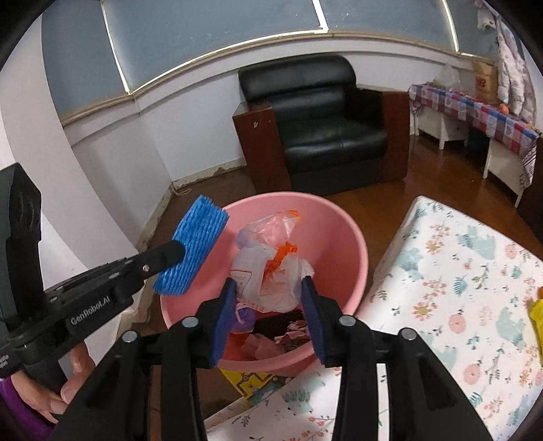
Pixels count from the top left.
Q: Give the depth of the spot at (x=155, y=164) relative to the camera. (in inches) No need to be exact.
A: 58 inches
Q: Measure how far the spot at (x=294, y=120) and the spot at (x=256, y=158) are from each other. (in inches) No need to be exact.
A: 20 inches
Q: How far is the spot at (x=155, y=164) to the spot at (x=423, y=114), in inches? No need to be exact.
A: 94 inches
Q: What distance is the spot at (x=294, y=120) from the camera at, in inches? No need to be exact.
A: 47 inches
Q: Quick one: depth of the spot at (x=436, y=207), in inches? No need to be exact.
A: 9 inches
Q: Tell me the distance from the viewpoint to the spot at (x=256, y=158). (in inches) No need to be exact.
A: 36 inches
Q: Is the spot at (x=134, y=114) further away from the camera than the spot at (x=194, y=231)?
A: yes
